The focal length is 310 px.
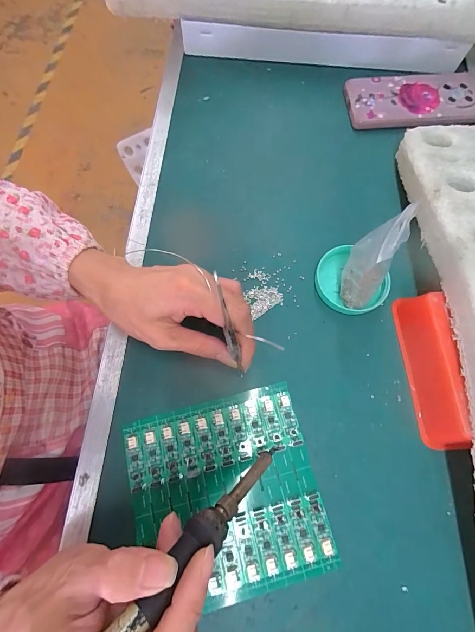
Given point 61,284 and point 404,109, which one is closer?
point 61,284

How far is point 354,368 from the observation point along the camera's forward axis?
275mm

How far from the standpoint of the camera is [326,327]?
0.941 feet

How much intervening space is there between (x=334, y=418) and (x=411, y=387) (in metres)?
0.073

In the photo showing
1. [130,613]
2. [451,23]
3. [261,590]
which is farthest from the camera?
[451,23]

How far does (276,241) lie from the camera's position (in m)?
0.315

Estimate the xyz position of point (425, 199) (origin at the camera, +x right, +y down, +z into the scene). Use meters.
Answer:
(0.166, -0.103, 0.273)

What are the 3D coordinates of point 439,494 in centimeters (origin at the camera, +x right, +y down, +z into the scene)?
(15.6, 13.8, 24.5)

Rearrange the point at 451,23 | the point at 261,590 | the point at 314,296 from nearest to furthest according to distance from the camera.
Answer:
1. the point at 261,590
2. the point at 314,296
3. the point at 451,23

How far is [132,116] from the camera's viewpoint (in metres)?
1.500

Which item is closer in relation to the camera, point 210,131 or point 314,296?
point 314,296

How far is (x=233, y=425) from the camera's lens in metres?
0.256

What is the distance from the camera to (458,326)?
0.777 ft

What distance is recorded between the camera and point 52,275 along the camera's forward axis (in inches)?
9.68

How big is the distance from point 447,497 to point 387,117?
0.385 metres

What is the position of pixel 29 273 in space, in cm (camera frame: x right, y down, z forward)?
(-16.7, -3.4, 24.9)

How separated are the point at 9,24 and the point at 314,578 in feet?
7.939

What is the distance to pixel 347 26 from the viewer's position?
346 millimetres

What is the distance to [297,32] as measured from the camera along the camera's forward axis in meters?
0.356

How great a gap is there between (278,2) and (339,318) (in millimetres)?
356

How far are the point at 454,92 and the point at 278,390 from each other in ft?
1.322

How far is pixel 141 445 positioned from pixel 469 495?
25.2 cm
